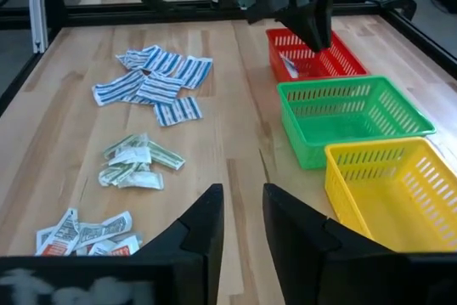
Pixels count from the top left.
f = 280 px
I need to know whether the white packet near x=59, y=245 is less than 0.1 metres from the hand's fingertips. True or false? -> False.
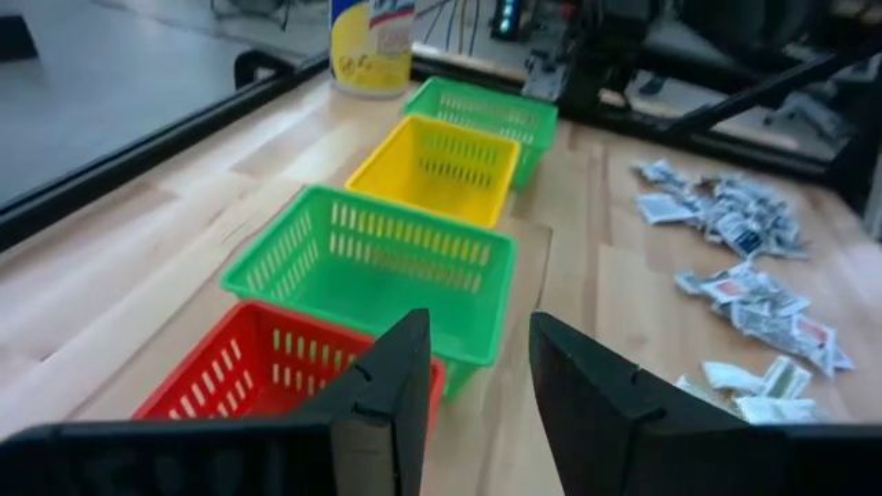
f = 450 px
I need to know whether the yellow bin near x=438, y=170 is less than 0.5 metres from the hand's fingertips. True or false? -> True.
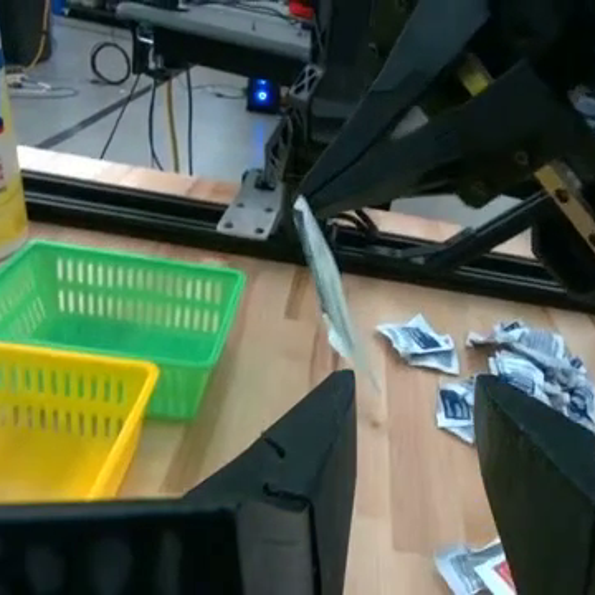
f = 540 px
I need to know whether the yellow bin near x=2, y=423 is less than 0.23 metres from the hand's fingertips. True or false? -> False.
